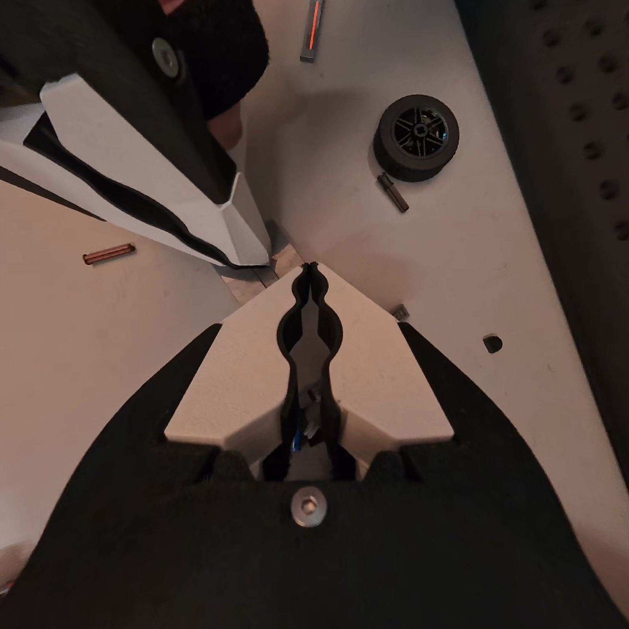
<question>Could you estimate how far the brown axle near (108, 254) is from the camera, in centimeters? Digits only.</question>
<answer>15.3</answer>
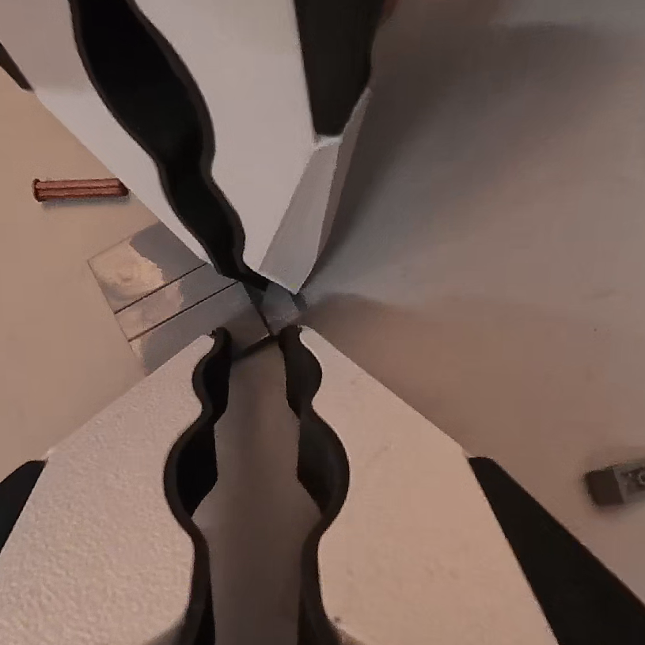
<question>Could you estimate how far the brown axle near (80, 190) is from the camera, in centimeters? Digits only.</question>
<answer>16.6</answer>
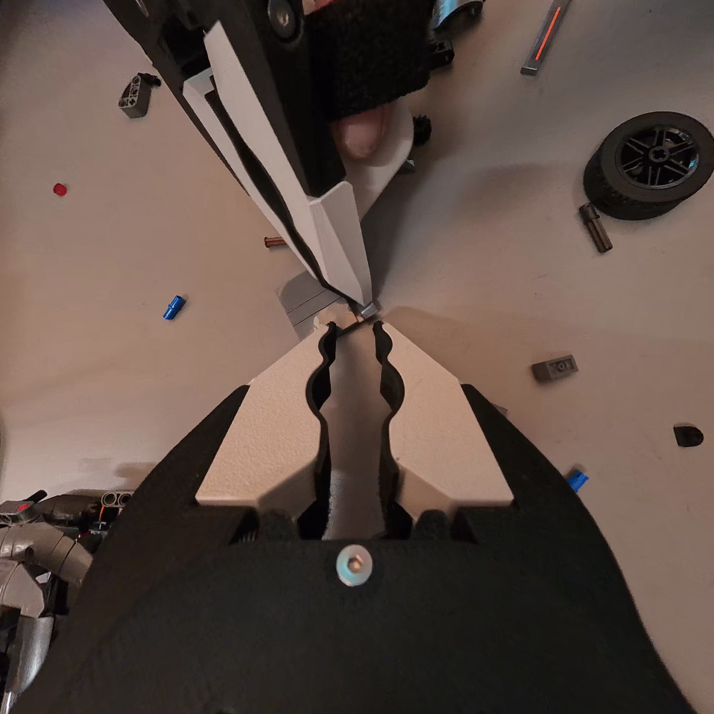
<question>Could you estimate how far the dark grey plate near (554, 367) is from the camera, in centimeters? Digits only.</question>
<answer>13.3</answer>
